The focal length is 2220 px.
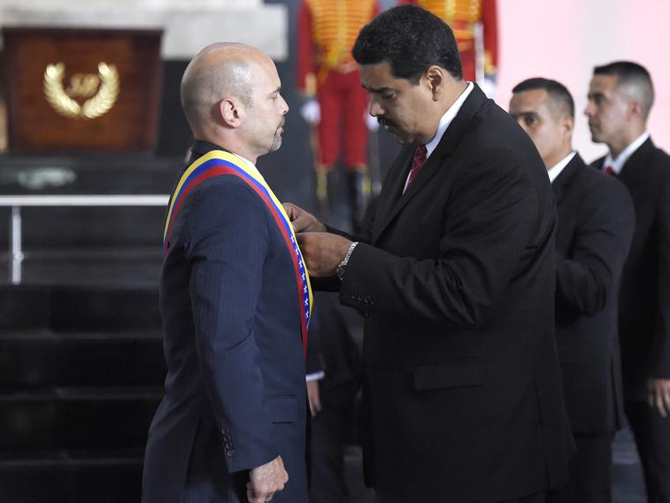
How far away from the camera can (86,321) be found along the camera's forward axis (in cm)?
945

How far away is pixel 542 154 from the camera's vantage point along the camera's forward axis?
6372mm

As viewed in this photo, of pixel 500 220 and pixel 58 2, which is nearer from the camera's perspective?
pixel 500 220

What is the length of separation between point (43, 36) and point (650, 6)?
560 cm

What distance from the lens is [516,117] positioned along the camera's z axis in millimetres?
6493

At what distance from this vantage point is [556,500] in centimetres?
587

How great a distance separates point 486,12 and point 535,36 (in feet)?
10.1

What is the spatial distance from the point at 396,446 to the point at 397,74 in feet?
2.60

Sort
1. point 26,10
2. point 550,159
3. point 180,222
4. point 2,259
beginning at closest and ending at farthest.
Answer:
point 180,222 → point 550,159 → point 2,259 → point 26,10

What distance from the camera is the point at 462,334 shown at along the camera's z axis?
14.8ft

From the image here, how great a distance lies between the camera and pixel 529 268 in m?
4.58

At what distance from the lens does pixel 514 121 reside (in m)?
4.73

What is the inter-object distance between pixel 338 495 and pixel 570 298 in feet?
4.99

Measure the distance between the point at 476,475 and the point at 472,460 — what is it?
3 centimetres

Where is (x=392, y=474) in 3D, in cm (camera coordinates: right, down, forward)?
(12, 47, 471)

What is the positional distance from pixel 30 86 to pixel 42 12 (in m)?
1.97

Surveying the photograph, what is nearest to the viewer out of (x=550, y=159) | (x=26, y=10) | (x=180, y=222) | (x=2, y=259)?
(x=180, y=222)

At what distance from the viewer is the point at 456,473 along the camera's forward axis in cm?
455

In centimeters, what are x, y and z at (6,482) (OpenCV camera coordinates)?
(-119, 83, 803)

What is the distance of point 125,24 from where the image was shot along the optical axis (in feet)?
49.4

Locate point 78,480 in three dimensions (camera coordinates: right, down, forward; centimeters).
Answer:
(-93, 83, 807)

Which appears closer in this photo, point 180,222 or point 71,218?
point 180,222
